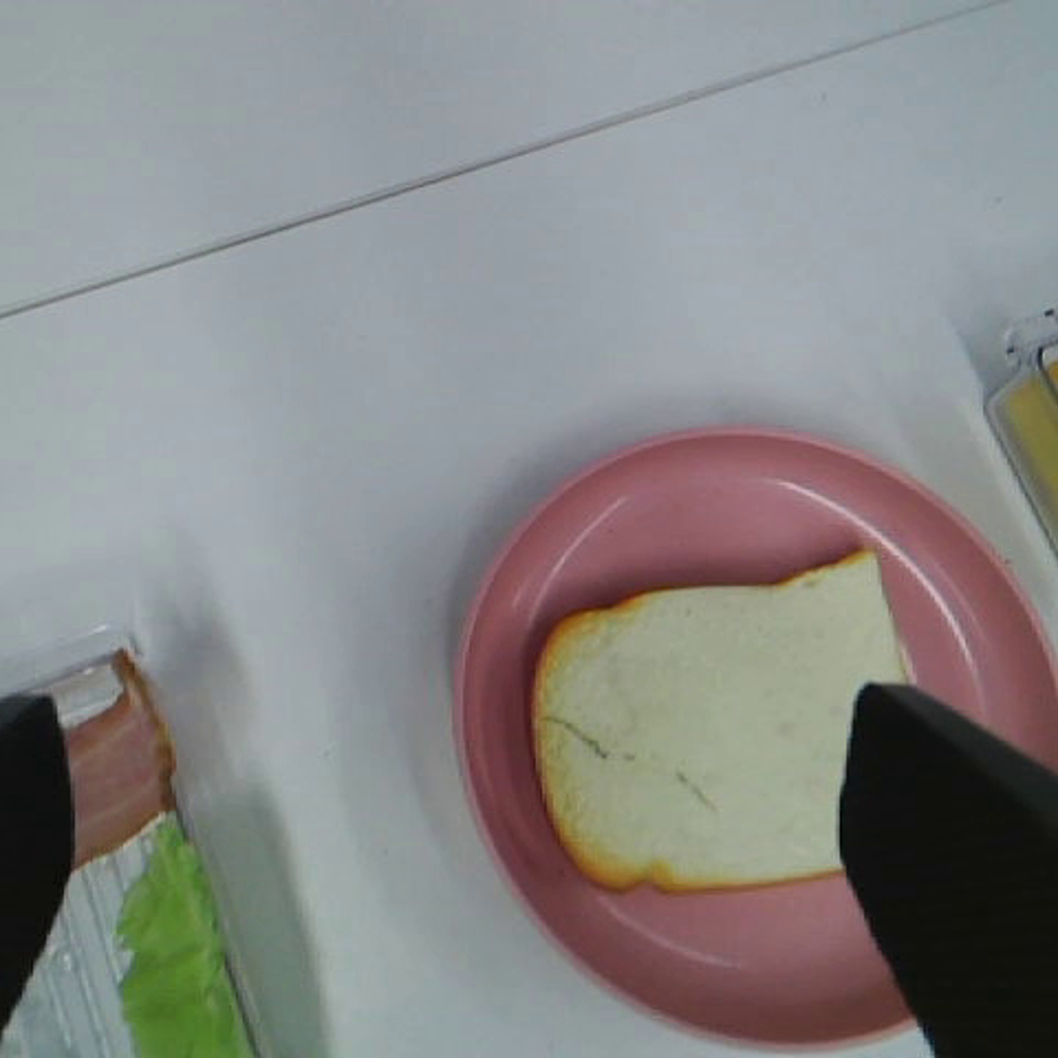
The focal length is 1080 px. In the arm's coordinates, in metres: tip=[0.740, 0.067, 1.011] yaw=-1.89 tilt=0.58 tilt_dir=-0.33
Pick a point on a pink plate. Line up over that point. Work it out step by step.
Pink plate: pixel (774, 964)
Going straight down, the gripper lands at: (429, 735)
Offset right in the picture ~ 0.118 m
Offset up in the picture ~ -0.073 m
Picture right, in the arm's axes = (cos(yaw), sin(yaw)) = (cos(-1.89), sin(-1.89)) = (-0.314, -0.949)
Picture up, in the arm's axes = (-sin(yaw), cos(yaw)) = (0.949, -0.314)
Move = offset right * picture right + offset up * picture up = 0.118 * (-0.314, -0.949) + (-0.073) * (0.949, -0.314) = (-0.106, -0.089) m
New position = tip + move = (0.740, 0.067) + (-0.106, -0.089) = (0.634, -0.022) m
Length of the move = sqrt((-0.106)**2 + (-0.089)**2) = 0.138 m
Lined up before moving (within 0.02 m)? 0.138 >= 0.02, so no
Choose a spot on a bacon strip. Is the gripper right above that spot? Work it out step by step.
Bacon strip: pixel (117, 750)
Going straight down, the gripper lands at: (429, 735)
Offset right in the picture ~ -0.108 m
Offset up in the picture ~ -0.005 m
Picture right, in the arm's axes = (cos(yaw), sin(yaw)) = (cos(-1.89), sin(-1.89)) = (-0.314, -0.949)
Picture up, in the arm's axes = (-sin(yaw), cos(yaw)) = (0.949, -0.314)
Move = offset right * picture right + offset up * picture up = -0.108 * (-0.314, -0.949) + (-0.005) * (0.949, -0.314) = (0.029, 0.104) m
New position = tip + move = (0.740, 0.067) + (0.029, 0.104) = (0.769, 0.171) m
Length of the move = sqrt(0.029**2 + 0.104**2) = 0.108 m
Lined up (within 0.02 m)? 0.108 >= 0.02, so no
